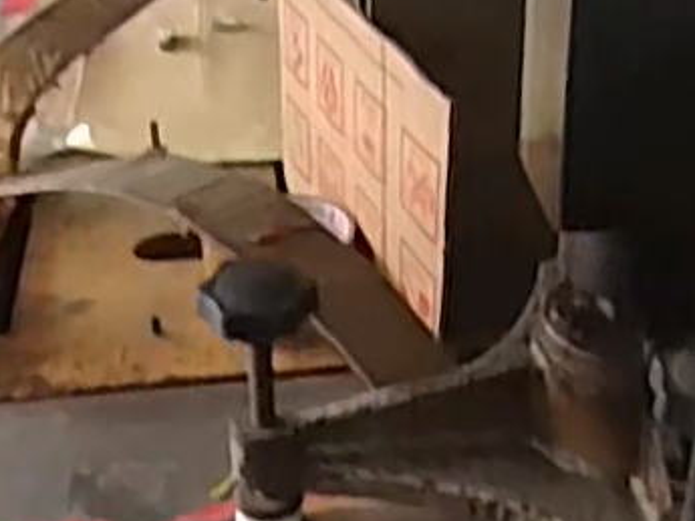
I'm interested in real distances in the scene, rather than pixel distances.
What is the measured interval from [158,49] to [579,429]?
738mm

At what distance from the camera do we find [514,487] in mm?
399

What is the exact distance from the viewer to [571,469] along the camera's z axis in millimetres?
409

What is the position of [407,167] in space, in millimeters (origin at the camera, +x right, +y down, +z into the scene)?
(29, -44, 606)

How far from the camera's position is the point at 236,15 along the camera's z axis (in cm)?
112.0

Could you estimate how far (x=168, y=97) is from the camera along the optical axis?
993 millimetres

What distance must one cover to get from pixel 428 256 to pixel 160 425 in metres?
0.15

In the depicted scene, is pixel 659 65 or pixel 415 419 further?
pixel 415 419

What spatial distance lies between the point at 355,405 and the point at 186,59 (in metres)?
0.68

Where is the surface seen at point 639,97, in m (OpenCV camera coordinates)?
(0.079, -0.044, 0.348)

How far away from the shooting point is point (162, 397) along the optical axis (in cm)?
62.9

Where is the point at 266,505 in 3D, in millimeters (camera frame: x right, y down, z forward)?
(-27, 82, 428)

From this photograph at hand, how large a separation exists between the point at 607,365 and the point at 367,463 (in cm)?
8.2

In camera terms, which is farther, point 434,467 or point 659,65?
point 434,467

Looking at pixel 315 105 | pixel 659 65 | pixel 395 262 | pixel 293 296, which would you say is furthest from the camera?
pixel 315 105

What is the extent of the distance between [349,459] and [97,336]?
1.031ft

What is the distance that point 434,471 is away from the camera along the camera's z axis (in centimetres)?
41.0

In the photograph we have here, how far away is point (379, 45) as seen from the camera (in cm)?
61.5

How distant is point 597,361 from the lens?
39.5cm

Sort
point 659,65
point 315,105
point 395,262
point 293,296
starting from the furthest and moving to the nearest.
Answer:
point 315,105 → point 395,262 → point 293,296 → point 659,65

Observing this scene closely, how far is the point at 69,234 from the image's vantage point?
808mm

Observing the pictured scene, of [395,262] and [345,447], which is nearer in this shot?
[345,447]

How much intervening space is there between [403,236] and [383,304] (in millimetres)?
119
